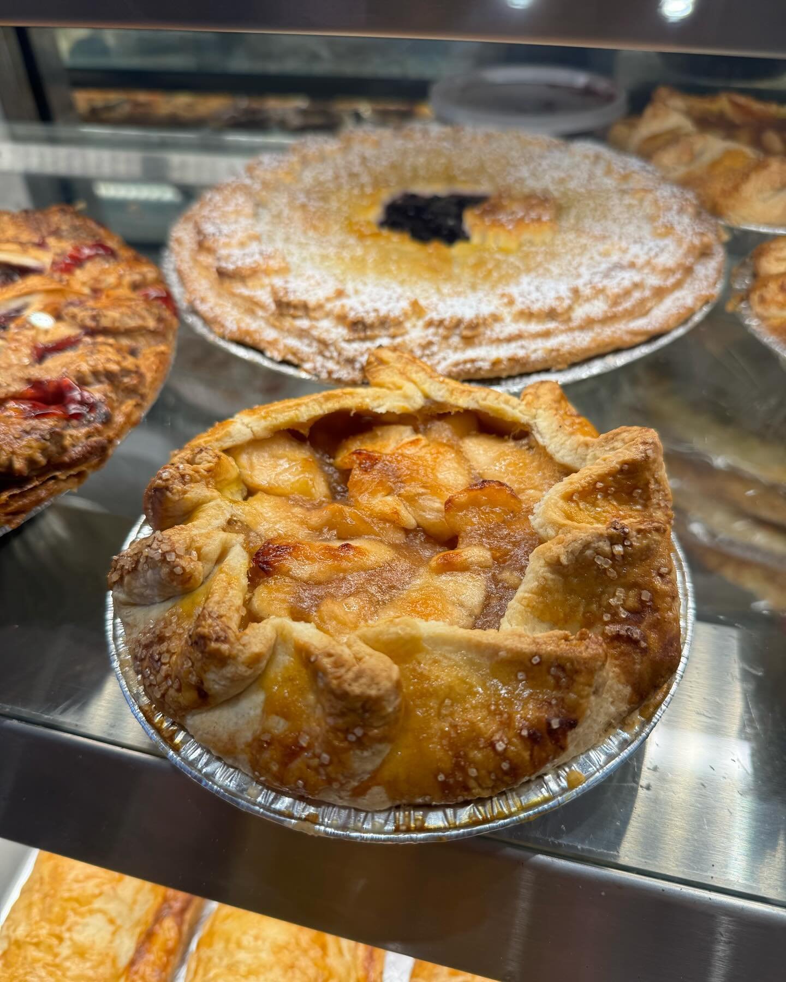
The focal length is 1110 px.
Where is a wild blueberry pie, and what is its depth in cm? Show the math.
Position in the image: (446, 252)
Edge pixels: (175, 252), (721, 252)
Size in the image = 721 - 175 = 546 px
Real size: about 24.1 cm
Distance from the camera = focal length * real size / size in the image = 1110 * 24.1 / 546 = 49.0 cm
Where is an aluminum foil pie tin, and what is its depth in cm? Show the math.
Position in the image: (391, 817)
Edge pixels: (150, 738), (627, 758)
Size in the image = sqrt((627 - 150)^2 + (758 - 738)^2) = 477 px
Real size: about 12.7 cm
Distance from the camera = focal length * real size / size in the image = 1110 * 12.7 / 477 = 29.6 cm
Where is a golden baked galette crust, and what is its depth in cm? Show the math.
Position in the image: (404, 588)
Edge pixels: (117, 612), (671, 564)
Size in the image = sqrt((671 - 117)^2 + (612 - 564)^2) = 556 px
Real size: about 15.2 cm
Distance from the camera = focal length * real size / size in the image = 1110 * 15.2 / 556 = 30.3 cm
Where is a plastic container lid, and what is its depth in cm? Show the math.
Position in the image: (530, 100)
Edge pixels: (432, 96), (626, 102)
Size in the image = sqrt((626 - 432)^2 + (102 - 96)^2) = 194 px
Real size: about 10.5 cm
Distance from the camera = focal length * real size / size in the image = 1110 * 10.5 / 194 = 60.1 cm
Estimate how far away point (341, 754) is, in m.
0.284
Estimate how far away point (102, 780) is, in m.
0.333
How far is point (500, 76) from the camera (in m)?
0.606
